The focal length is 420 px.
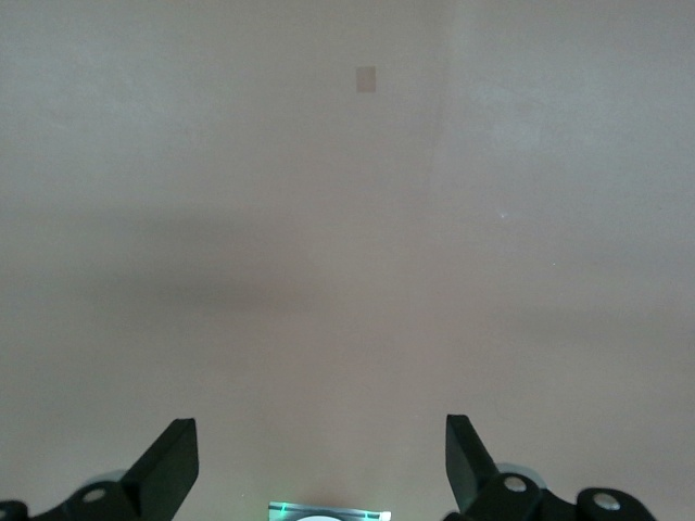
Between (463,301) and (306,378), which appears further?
(306,378)

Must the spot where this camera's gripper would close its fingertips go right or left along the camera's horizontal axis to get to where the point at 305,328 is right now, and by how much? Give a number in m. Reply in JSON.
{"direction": "left", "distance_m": 0.054}

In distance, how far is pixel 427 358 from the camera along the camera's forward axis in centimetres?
60.7

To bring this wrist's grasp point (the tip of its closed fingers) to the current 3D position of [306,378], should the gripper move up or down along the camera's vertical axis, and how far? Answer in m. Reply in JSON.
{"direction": "down", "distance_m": 0.104}

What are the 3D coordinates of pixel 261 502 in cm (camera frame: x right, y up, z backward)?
(-14.7, -38.7, -68.3)

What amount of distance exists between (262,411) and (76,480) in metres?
0.34

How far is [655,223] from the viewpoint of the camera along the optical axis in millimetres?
547

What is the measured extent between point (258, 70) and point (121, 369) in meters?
0.47

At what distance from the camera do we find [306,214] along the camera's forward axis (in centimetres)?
55.4

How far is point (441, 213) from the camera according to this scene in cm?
55.0

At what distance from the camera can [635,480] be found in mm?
652

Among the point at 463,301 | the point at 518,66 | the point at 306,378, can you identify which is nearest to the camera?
the point at 518,66

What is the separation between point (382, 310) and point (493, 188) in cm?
21.9

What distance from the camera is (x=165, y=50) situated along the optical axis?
1.658ft

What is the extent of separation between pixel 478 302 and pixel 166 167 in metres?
0.45

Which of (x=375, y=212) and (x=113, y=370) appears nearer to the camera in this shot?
(x=375, y=212)

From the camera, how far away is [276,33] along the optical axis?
497 mm

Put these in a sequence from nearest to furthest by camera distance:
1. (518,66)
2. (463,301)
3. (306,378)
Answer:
(518,66)
(463,301)
(306,378)

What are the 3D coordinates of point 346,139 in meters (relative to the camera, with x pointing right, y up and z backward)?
(-0.005, 0.158, -0.528)

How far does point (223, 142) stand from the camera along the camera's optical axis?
533mm

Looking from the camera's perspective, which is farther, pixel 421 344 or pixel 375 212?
pixel 421 344

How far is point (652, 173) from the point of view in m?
0.53

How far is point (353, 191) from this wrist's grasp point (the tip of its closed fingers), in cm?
41.2

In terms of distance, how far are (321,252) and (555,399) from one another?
0.41m

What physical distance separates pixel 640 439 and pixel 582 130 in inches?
18.55

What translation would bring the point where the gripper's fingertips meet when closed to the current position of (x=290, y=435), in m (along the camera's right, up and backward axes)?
(-0.083, -0.201, -0.483)

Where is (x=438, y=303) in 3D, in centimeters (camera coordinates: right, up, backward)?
(12.1, -5.3, -58.4)
